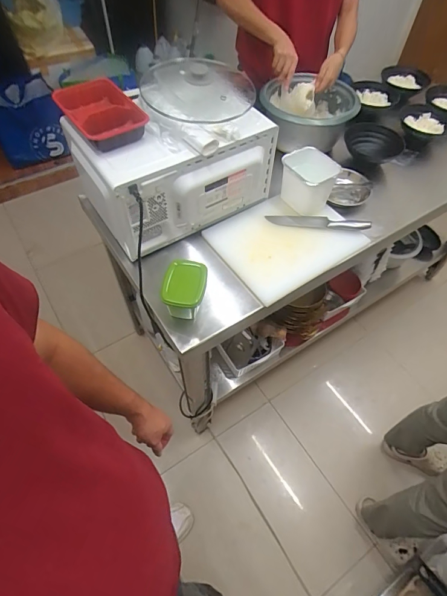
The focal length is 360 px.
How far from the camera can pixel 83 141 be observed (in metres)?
0.79

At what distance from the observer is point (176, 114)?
31.99 inches

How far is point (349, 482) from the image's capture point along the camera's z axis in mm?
1338

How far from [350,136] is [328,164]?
29.6cm

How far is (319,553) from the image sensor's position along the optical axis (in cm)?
120.9

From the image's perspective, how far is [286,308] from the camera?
49.56 inches

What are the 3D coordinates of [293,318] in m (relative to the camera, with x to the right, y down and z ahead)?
(0.247, 0.074, 1.287)

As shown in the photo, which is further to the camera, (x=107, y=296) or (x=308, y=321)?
(x=107, y=296)

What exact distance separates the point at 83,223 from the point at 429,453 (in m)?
2.09

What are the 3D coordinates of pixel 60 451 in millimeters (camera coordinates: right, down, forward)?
(-126, 118, 280)

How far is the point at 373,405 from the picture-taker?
147.9 cm

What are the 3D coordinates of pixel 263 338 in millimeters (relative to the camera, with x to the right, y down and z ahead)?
(138, 142, 1264)

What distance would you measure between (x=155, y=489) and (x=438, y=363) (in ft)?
4.99

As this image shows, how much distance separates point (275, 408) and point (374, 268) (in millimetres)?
690

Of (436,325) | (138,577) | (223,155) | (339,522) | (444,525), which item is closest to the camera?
(138,577)

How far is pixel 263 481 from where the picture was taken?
133.7 cm

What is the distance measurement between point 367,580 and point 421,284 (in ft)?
4.24

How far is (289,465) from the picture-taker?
137.9cm

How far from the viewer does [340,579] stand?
3.819 ft

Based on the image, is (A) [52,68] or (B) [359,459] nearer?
(B) [359,459]

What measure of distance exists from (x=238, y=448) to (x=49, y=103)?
89.13 inches

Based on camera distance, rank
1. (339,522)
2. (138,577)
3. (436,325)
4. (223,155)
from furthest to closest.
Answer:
(436,325) > (339,522) > (223,155) > (138,577)

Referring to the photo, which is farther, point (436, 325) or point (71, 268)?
point (71, 268)
